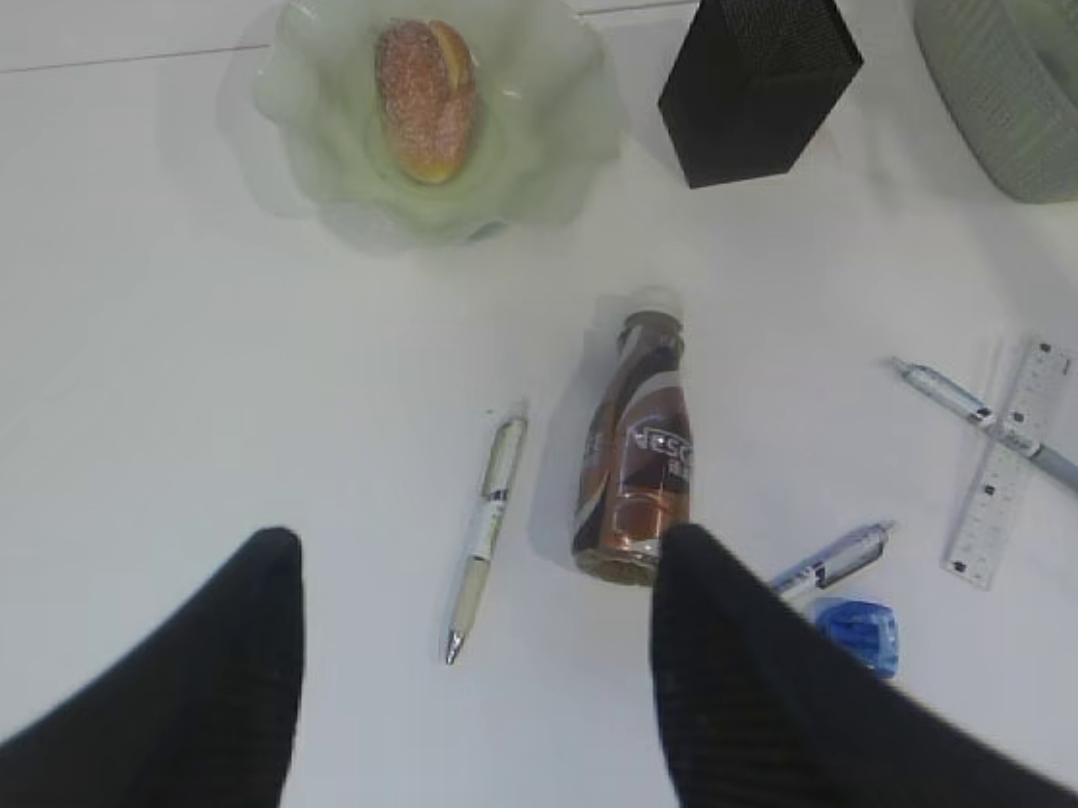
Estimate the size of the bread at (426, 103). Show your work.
Physical span: about 9.7 cm
Edge pixels: (422, 21), (430, 181)
Apparent span = sqrt((430 - 422)^2 + (181 - 21)^2) = 160 px
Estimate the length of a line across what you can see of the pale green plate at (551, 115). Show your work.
Physical span: about 20.6 cm
Edge pixels: (276, 122), (607, 64)
Apparent span = sqrt((607 - 276)^2 + (122 - 64)^2) = 336 px
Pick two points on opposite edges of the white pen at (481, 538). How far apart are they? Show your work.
Physical span: about 14.9 cm
Edge pixels: (448, 664), (518, 403)
Apparent span = sqrt((518 - 448)^2 + (664 - 403)^2) = 270 px
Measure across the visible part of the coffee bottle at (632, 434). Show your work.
Physical span: about 5.2 cm
Edge pixels: (591, 429), (690, 442)
Apparent span = sqrt((690 - 591)^2 + (442 - 429)^2) = 100 px
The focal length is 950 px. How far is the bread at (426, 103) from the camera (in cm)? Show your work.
Distance from the camera = focal length * physical span / apparent span = 950 * 9.7 / 160 = 57.6 cm
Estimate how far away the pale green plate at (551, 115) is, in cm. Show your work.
Distance from the camera = focal length * physical span / apparent span = 950 * 20.6 / 336 = 58.2 cm
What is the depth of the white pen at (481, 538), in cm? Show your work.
Distance from the camera = focal length * physical span / apparent span = 950 * 14.9 / 270 = 52.4 cm
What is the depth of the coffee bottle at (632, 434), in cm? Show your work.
Distance from the camera = focal length * physical span / apparent span = 950 * 5.2 / 100 = 49.4 cm
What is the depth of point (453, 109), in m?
0.567
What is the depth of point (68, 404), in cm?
52.8
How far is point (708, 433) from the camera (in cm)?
55.3
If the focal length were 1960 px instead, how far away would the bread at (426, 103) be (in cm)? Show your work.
Distance from the camera = focal length * physical span / apparent span = 1960 * 9.7 / 160 = 118.8 cm
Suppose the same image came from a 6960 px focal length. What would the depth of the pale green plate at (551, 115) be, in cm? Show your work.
Distance from the camera = focal length * physical span / apparent span = 6960 * 20.6 / 336 = 426.7 cm
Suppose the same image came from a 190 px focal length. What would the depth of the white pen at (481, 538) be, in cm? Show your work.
Distance from the camera = focal length * physical span / apparent span = 190 * 14.9 / 270 = 10.5 cm
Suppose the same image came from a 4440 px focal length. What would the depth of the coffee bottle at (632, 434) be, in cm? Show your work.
Distance from the camera = focal length * physical span / apparent span = 4440 * 5.2 / 100 = 230.9 cm
